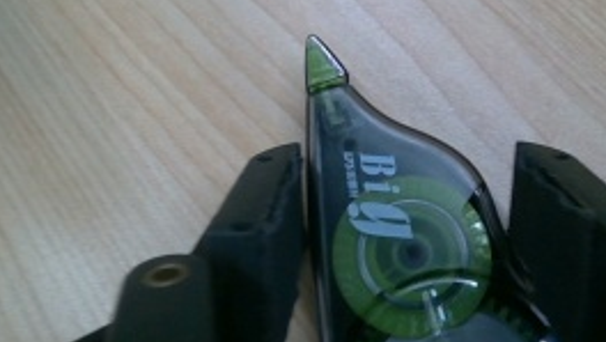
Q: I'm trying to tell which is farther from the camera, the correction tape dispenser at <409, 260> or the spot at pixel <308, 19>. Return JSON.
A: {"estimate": "spot at pixel <308, 19>"}
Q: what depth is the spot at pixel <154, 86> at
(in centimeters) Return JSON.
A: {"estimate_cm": 12.1}
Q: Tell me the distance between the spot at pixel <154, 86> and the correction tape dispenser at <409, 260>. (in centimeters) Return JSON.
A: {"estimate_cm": 7.4}
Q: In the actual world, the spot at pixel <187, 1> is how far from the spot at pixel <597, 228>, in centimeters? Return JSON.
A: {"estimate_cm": 10.6}
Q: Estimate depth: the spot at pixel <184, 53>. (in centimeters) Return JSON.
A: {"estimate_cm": 12.3}
